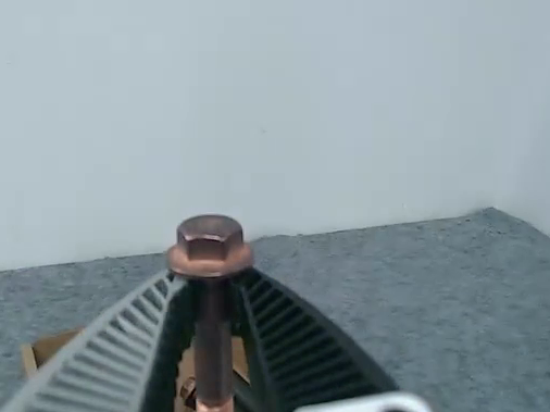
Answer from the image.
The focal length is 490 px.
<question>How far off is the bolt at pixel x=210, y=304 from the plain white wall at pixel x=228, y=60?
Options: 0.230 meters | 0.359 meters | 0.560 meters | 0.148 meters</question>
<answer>0.359 meters</answer>
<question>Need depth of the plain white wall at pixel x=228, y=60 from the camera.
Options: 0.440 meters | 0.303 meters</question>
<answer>0.440 meters</answer>
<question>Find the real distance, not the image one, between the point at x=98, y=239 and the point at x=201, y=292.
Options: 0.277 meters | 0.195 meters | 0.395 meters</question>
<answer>0.395 meters</answer>
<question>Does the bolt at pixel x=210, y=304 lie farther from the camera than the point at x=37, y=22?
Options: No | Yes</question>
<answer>No</answer>
